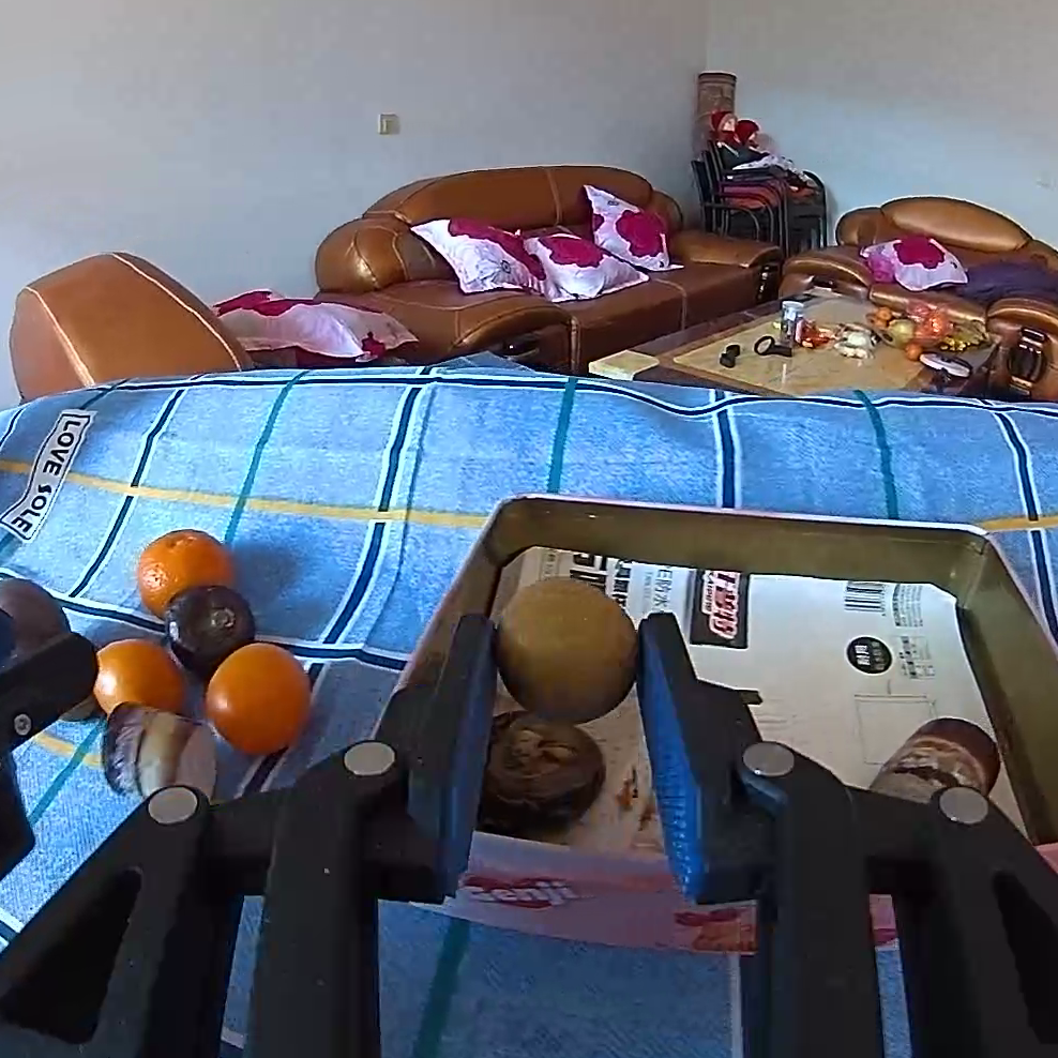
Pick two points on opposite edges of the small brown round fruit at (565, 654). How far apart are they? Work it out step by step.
Real span ≈ 2.6 cm
Endpoints: (565, 578), (565, 722)
Span in the image = 722 - 578 = 144 px
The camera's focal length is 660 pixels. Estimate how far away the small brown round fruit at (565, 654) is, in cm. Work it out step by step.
Depth = focal length * real span / span in the image = 660 * 2.6 / 144 = 11.9 cm
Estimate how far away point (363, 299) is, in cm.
217.0
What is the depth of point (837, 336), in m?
1.743
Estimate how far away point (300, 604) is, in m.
0.270
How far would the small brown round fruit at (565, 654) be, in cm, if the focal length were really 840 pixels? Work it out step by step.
Depth = focal length * real span / span in the image = 840 * 2.6 / 144 = 15.2 cm
